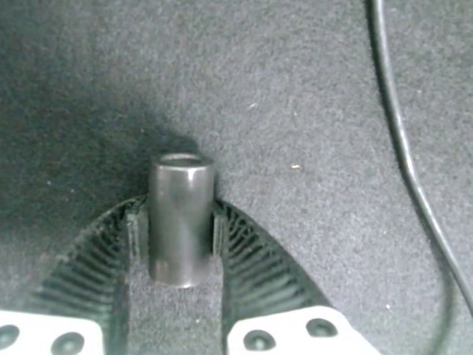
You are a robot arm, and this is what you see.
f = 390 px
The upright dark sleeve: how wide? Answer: I'd put it at 1.8cm.
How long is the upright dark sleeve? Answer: I'd say 3.9cm.
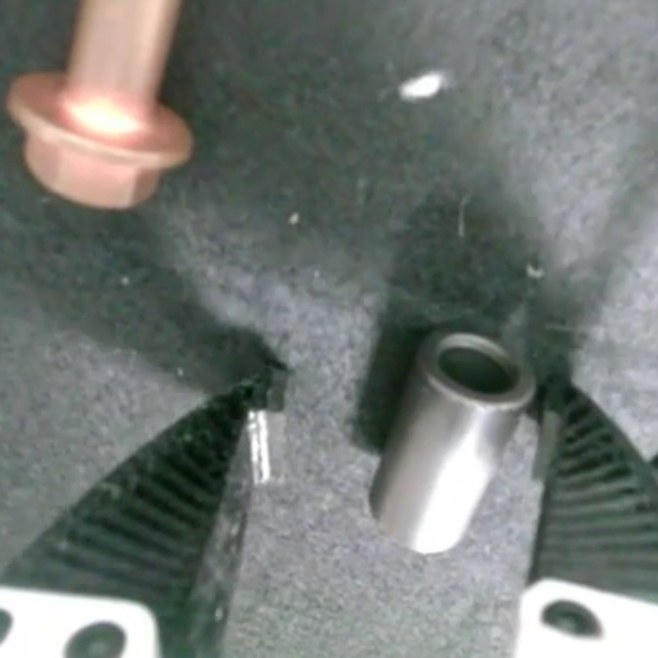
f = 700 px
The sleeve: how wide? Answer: I'd put it at 2.0cm.
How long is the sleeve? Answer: I'd say 4.4cm.
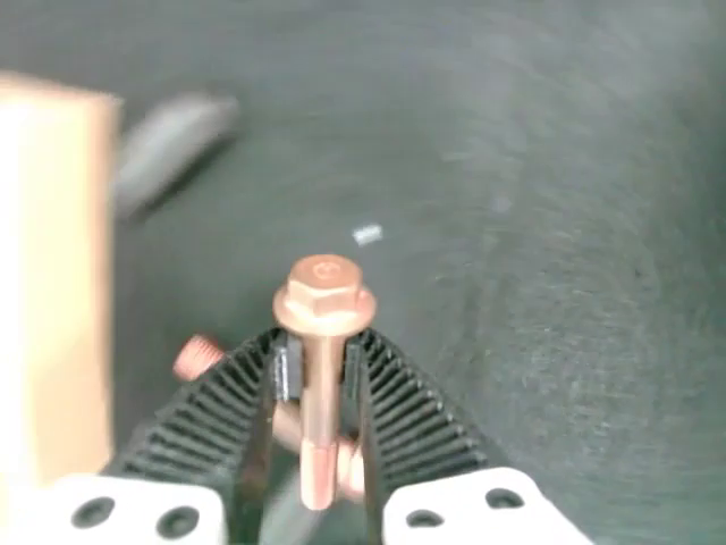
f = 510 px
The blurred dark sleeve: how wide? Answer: I'd put it at 2.2cm.
